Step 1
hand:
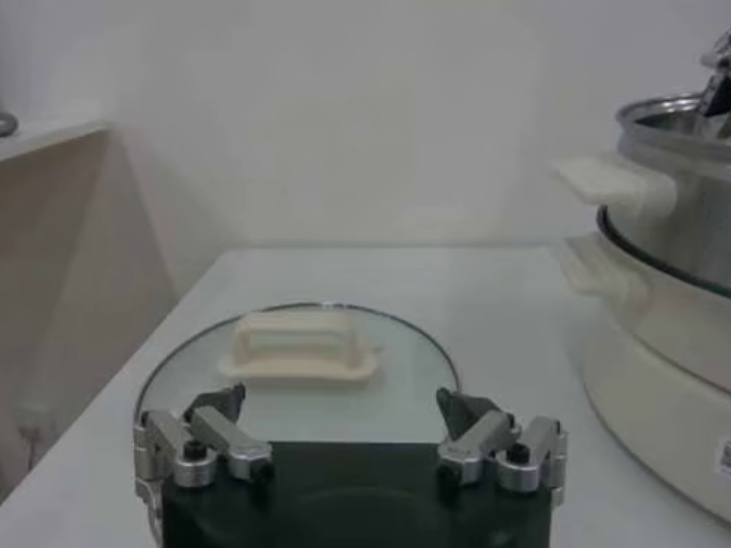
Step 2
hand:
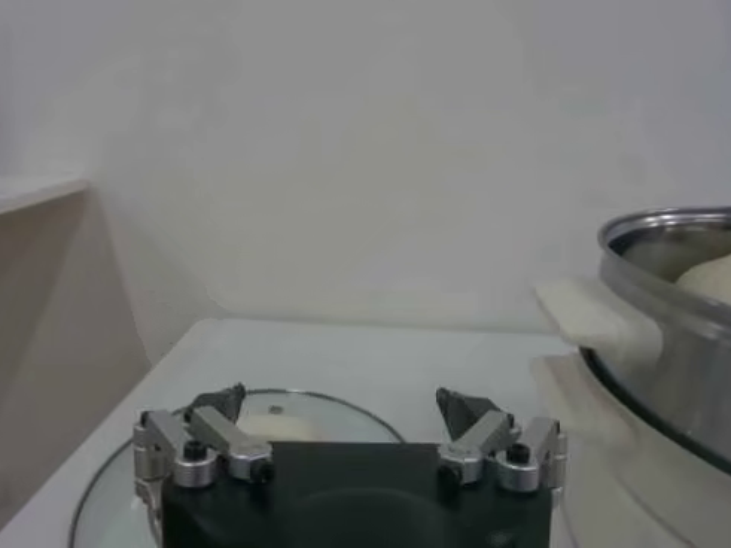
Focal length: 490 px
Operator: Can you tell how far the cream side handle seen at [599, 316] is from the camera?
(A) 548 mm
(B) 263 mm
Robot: B
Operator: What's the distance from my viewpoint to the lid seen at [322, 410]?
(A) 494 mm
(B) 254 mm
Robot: A
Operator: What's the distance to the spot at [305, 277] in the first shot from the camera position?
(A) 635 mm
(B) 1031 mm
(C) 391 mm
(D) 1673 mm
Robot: A
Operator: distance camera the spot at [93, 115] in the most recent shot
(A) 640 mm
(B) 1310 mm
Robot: A
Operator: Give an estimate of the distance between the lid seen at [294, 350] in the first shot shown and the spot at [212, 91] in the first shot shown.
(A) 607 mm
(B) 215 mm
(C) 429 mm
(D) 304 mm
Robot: C
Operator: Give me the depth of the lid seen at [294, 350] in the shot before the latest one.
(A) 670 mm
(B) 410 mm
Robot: B
